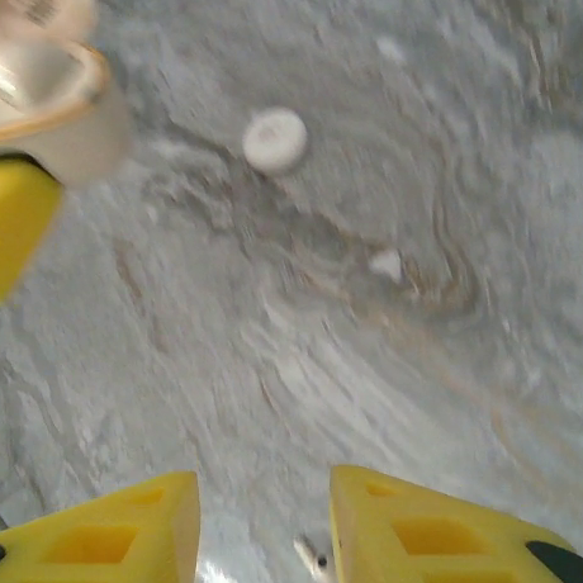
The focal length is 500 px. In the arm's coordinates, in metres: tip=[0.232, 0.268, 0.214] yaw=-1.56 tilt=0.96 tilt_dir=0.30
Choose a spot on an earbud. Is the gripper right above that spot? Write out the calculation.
Earbud: pixel (24, 70)
Where the gripper would land: (408, 527)
Error right in the picture ≈ -0.032 m
Error up in the picture ≈ 0.078 m
Picture right, in the arm's axes = (cos(yaw), sin(yaw)) = (cos(-1.56), sin(-1.56)) = (0.011, -1.000)
Picture up, in the arm's axes = (-sin(yaw), cos(yaw)) = (1.000, 0.011)
Move = error right × picture right + error up × picture up = -0.032 × (0.011, -1.000) + 0.078 × (1.000, 0.011) = (0.078, 0.033) m
New position = tip + move = (0.232, 0.268) + (0.078, 0.033) = (0.310, 0.301) m
Length of the move = √(0.078² + 0.033²) = 0.085 m
Lined up (within 0.02 m)? 0.085 ≥ 0.02, so no
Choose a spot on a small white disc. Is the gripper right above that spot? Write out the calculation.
Small white disc: pixel (275, 138)
Where the gripper would land: (408, 527)
Error right in the picture ≈ -0.052 m
Error up in the picture ≈ 0.259 m
Picture right, in the arm's axes = (cos(yaw), sin(yaw)) = (cos(-1.56), sin(-1.56)) = (0.011, -1.000)
Picture up, in the arm's axes = (-sin(yaw), cos(yaw)) = (1.000, 0.011)
Move = error right × picture right + error up × picture up = -0.052 × (0.011, -1.000) + 0.259 × (1.000, 0.011) = (0.258, 0.055) m
New position = tip + move = (0.232, 0.268) + (0.258, 0.055) = (0.490, 0.323) m
Length of the move = √(0.258² + 0.055²) = 0.264 m
Lined up (within 0.02 m)? 0.264 ≥ 0.02, so no
